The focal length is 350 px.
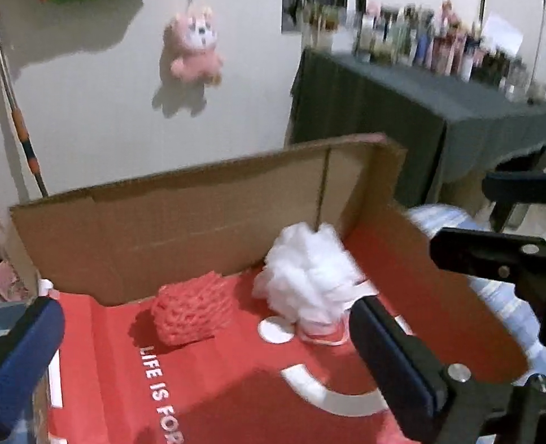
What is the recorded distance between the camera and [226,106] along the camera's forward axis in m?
1.20

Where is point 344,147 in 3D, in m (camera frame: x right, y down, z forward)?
(0.071, -0.070, 0.327)

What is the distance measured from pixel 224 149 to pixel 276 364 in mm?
1114

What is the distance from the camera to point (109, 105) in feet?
3.27

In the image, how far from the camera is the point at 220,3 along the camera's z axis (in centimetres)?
95.4

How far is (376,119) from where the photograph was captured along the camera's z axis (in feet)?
3.12

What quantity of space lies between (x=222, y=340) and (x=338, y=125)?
0.96 meters

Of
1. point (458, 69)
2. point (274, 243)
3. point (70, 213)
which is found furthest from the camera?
point (458, 69)

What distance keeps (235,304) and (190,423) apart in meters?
0.13

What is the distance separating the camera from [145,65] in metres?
0.97

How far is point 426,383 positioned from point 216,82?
111.9 centimetres

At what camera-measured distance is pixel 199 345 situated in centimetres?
29.3

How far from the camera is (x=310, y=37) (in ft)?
3.81

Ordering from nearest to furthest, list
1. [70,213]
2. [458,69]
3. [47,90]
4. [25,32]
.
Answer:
[70,213]
[25,32]
[47,90]
[458,69]

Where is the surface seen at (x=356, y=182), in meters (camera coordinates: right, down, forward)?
(0.091, -0.041, 0.365)

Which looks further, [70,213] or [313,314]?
[313,314]

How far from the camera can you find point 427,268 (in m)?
0.33

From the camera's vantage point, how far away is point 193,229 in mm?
300

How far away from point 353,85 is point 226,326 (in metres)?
0.91

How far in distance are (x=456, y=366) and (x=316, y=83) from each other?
121.7 centimetres

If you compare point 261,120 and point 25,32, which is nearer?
point 25,32

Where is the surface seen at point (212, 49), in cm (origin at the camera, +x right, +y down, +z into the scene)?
(-17.2, -53.2, 96.4)
